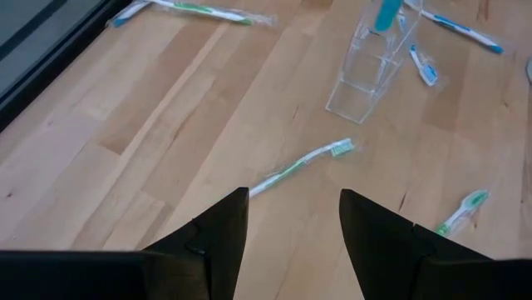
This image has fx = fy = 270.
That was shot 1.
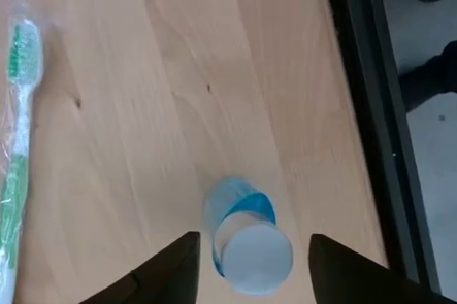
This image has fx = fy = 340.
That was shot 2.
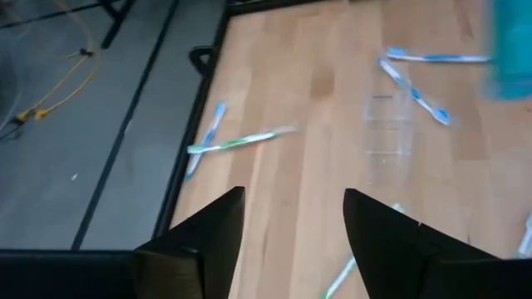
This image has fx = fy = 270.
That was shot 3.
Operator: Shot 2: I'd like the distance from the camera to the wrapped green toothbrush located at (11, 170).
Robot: 0.172 m
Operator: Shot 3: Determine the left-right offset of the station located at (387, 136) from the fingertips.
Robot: right: 0.192 m
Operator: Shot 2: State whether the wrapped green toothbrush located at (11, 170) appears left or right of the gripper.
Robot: left
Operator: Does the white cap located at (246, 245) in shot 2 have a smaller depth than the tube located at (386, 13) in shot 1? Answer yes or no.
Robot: yes
